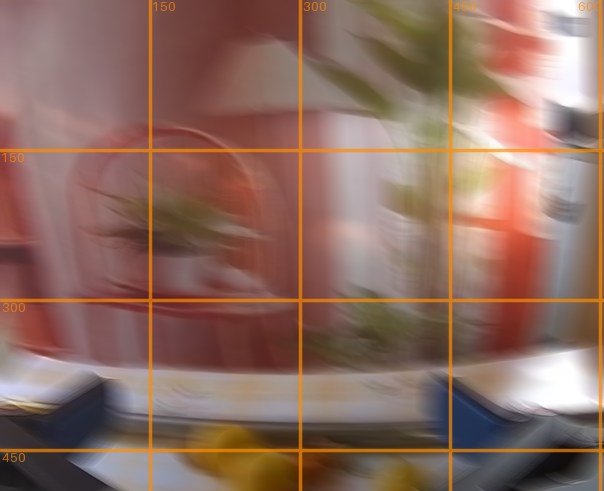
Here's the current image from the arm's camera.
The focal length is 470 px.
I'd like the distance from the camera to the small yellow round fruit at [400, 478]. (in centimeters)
39.7 cm.

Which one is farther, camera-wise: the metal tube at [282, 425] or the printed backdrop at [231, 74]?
The printed backdrop.

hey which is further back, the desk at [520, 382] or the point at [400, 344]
The point at [400, 344].

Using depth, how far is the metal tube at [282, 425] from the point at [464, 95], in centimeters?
57.5 cm.

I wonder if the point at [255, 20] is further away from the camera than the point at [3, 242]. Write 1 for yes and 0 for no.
0

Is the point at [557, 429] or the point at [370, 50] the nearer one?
The point at [557, 429].

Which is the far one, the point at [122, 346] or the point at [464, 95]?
The point at [122, 346].

